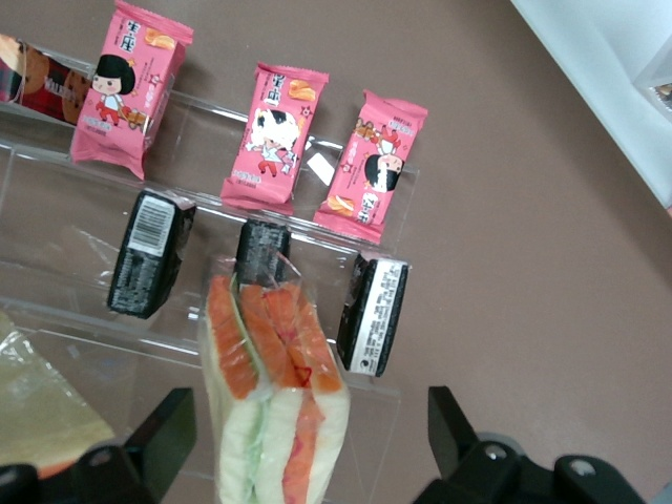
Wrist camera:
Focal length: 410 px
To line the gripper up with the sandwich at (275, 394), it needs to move 1.2 cm to the left.
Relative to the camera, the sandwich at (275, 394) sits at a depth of 13.8 cm.
